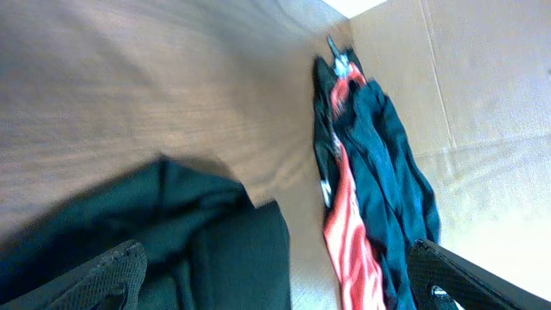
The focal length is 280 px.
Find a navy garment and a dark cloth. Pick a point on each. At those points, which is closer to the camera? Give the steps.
Navy garment: at (397, 202), depth ≈ 53.7 cm
Dark cloth: at (215, 240), depth ≈ 18.6 cm
Depths: 18.6 < 53.7
Closer: dark cloth
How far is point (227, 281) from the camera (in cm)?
17.0
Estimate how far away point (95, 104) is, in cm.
19.5
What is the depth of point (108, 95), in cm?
20.3
